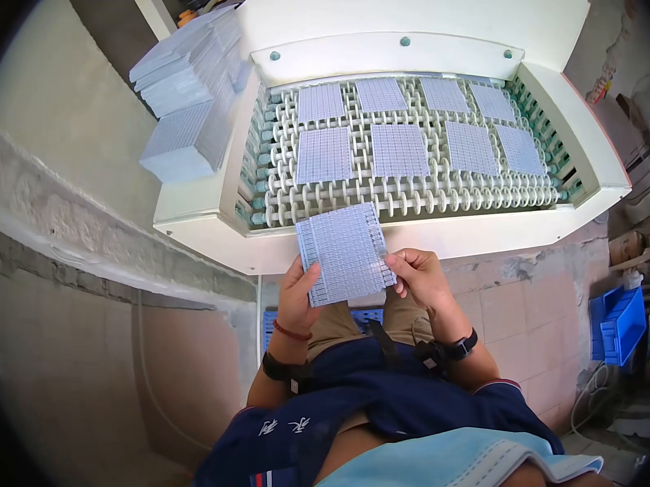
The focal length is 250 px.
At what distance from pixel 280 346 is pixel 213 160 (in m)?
0.31

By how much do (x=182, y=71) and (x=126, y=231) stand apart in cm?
44.0

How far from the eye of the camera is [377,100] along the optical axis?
0.48m

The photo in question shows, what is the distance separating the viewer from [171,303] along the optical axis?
124.3 centimetres

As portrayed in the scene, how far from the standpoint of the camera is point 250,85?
457 mm

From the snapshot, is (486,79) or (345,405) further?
(486,79)

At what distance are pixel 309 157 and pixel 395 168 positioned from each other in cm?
16.4

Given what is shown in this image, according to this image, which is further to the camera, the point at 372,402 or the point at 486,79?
the point at 486,79

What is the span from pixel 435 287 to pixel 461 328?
85mm

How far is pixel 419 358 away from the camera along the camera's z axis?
0.34 metres

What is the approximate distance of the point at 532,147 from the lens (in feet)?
1.26

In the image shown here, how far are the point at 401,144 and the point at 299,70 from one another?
0.32 m

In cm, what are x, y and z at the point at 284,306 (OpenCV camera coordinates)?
(-5.8, 9.1, 35.0)

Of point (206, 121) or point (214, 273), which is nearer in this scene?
point (206, 121)

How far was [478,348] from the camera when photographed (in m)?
0.32

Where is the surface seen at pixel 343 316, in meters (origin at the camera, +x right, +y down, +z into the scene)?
(0.048, 0.192, 0.635)

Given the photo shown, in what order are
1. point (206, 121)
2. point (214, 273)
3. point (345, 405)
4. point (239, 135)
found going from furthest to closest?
point (214, 273)
point (239, 135)
point (206, 121)
point (345, 405)

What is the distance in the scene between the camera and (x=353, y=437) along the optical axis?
20.8 centimetres

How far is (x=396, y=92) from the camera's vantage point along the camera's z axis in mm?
484

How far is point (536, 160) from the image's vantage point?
37.4 centimetres

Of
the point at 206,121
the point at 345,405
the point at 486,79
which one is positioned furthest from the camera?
the point at 486,79

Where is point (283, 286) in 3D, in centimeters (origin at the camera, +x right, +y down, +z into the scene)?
(-6.0, 6.3, 35.4)

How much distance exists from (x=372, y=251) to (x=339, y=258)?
48 millimetres
